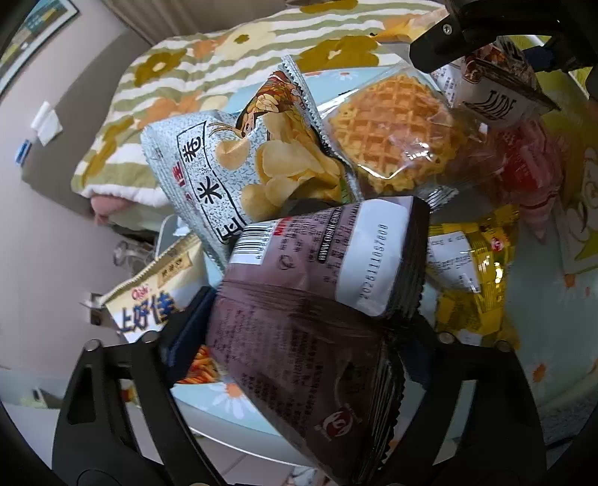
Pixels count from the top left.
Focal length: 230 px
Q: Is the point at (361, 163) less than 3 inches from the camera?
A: no
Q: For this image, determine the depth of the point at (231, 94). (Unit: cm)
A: 59 centimetres
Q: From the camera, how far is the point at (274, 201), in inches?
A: 4 inches
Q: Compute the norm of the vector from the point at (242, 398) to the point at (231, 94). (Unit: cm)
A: 72 centimetres
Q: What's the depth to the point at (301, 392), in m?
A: 0.06 metres
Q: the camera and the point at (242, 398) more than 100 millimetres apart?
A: yes
